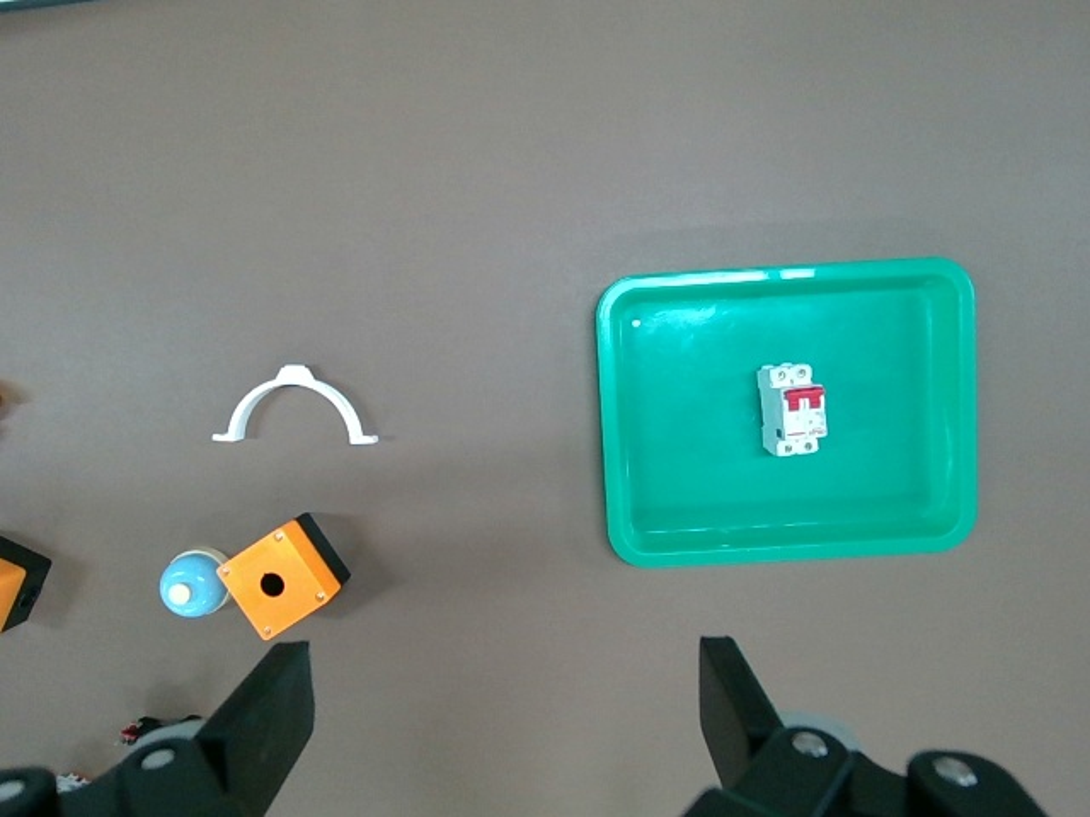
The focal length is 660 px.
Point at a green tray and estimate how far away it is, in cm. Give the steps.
Location: (883, 331)
Opposite edges: (601, 423), (974, 402)
Size in pixels = sqrt((974 - 601)^2 + (423 - 402)^2) = 374 px
Physical size: about 33.2 cm
Depth = focal length * physical size / size in pixels = 660 * 33.2 / 374 = 58.6 cm
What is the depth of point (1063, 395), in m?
0.60
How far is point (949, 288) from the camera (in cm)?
57.6
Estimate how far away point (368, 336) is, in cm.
61.5
